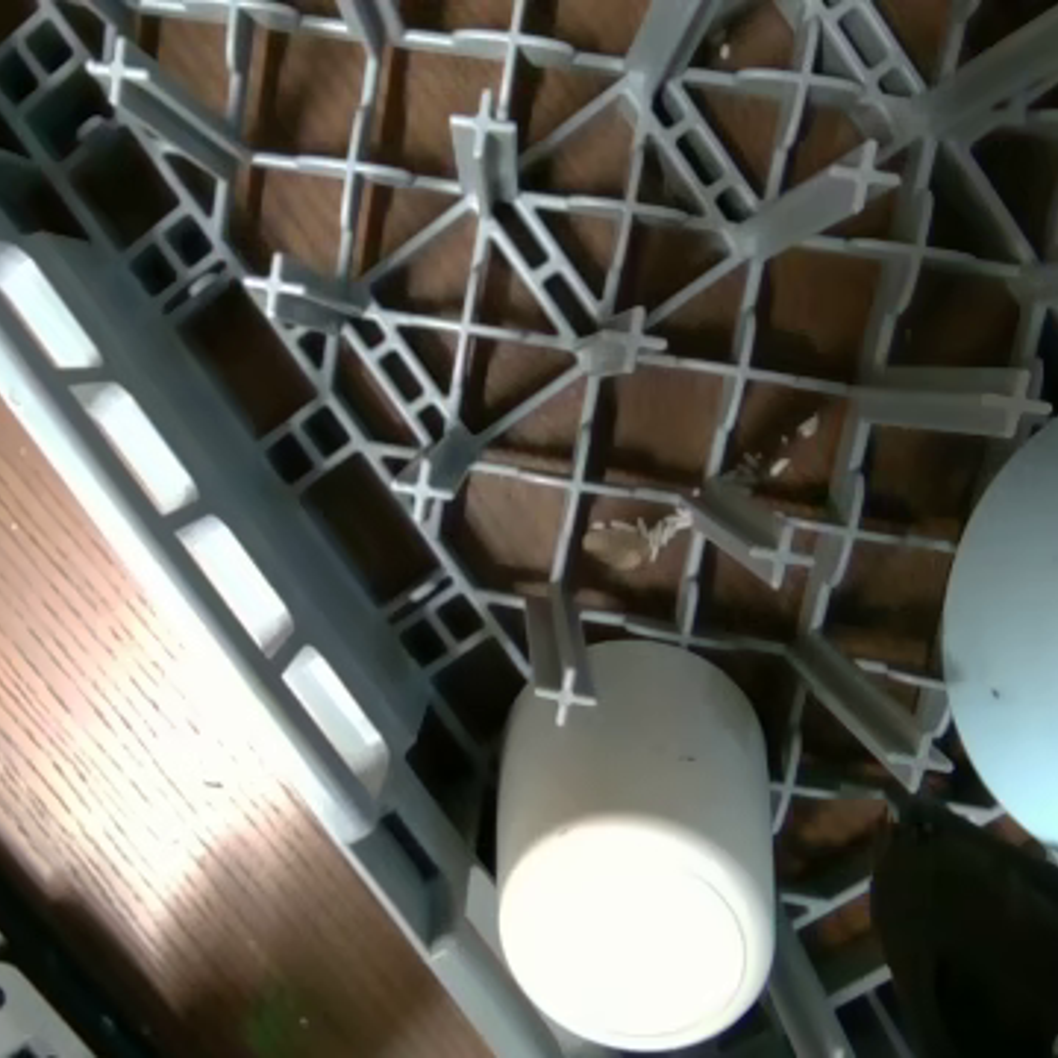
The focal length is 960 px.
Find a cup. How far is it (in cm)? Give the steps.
Position in the image: (633, 853)
Edges: (498, 846), (771, 846)
Apparent span = 771 - 498 = 273 px
True span ~ 6.0 cm
Depth = focal length * true span / apparent span = 960 * 6.0 / 273 = 21.1 cm
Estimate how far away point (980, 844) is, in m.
0.081
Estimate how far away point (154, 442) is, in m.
0.235
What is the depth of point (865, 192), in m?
0.184
